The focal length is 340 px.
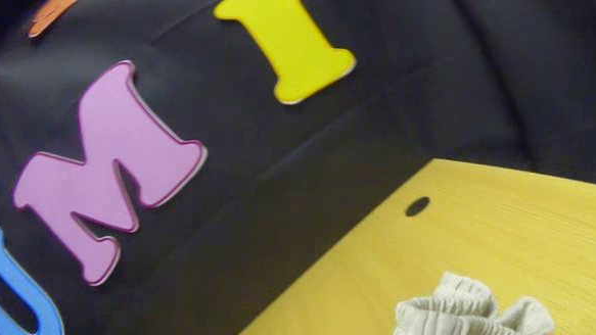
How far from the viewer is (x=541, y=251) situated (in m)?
0.25

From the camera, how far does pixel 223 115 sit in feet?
1.75

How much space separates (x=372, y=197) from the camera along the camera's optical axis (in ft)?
2.04

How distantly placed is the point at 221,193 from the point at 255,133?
4.88 inches

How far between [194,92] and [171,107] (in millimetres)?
46

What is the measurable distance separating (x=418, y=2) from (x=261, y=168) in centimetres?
47.8

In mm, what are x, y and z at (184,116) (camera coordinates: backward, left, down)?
(-518, 193, -101)

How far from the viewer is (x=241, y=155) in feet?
1.81

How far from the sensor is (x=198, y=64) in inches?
20.09

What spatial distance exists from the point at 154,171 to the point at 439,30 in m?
0.60

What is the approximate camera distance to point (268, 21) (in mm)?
514

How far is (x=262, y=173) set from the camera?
0.57m

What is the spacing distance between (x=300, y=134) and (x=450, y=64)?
1.172 ft

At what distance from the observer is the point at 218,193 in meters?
0.55

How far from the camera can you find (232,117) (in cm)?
53.8

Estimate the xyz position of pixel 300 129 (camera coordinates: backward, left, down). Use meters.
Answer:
(-0.568, -0.001, -0.075)

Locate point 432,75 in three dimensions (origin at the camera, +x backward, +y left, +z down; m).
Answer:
(-0.614, -0.253, -0.228)
